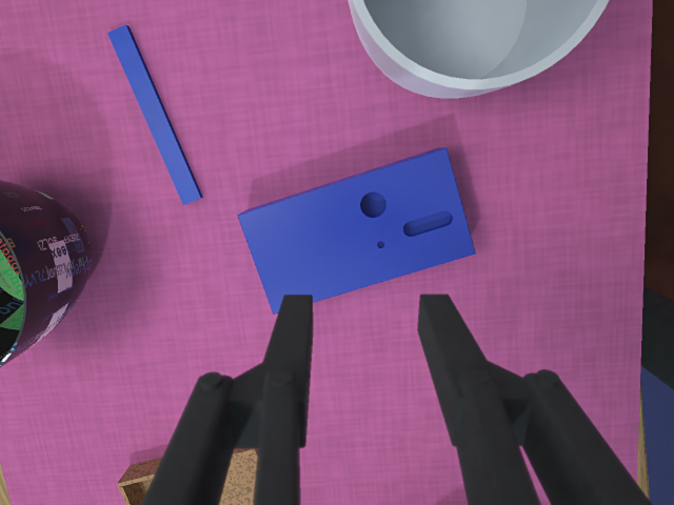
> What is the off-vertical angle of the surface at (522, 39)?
9°
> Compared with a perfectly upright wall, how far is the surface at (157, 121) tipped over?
90°
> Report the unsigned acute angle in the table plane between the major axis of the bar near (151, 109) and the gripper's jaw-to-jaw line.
69°
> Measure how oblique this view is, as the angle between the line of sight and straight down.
12°
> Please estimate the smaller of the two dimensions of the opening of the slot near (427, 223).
9 millimeters
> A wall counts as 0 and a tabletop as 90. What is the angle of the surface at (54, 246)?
4°
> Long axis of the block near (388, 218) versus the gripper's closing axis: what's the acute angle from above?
18°
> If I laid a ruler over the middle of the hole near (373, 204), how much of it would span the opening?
14 millimeters
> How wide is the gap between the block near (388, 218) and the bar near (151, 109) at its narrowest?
27 millimeters
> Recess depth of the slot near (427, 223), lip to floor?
7 millimeters
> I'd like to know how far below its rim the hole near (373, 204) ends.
12 millimeters
